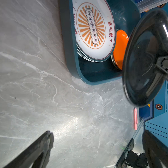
Q: how far are the fingertips from the orange sunburst @ (94, 30)?
about 10.4 inches
